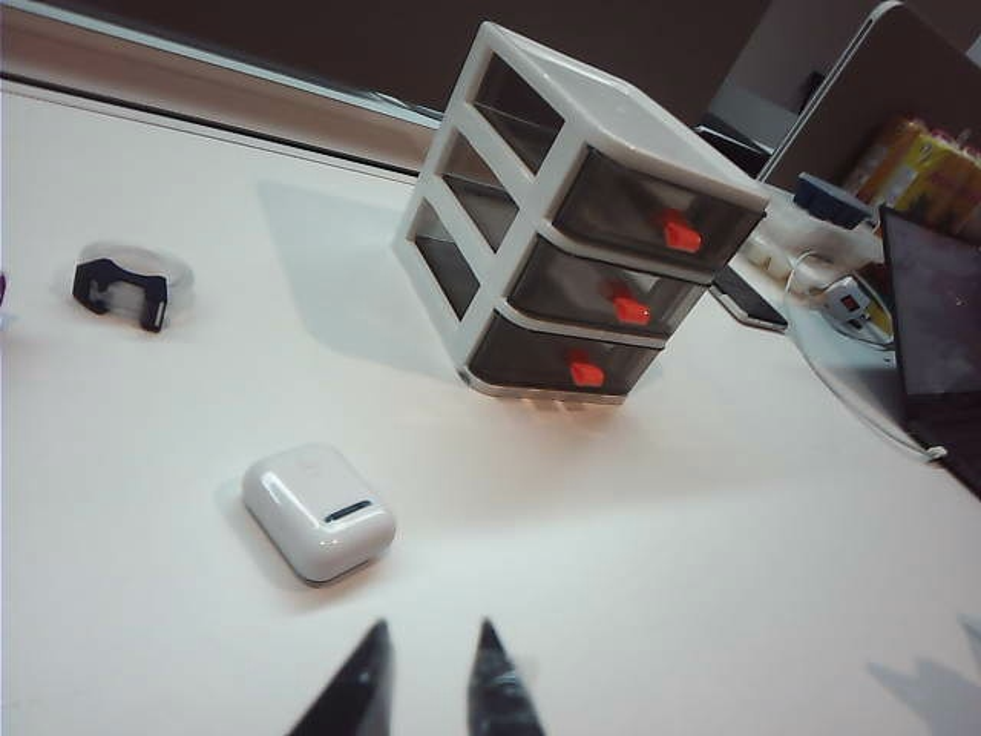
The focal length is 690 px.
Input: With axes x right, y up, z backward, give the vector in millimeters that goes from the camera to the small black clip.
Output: [-176, 43, -306]
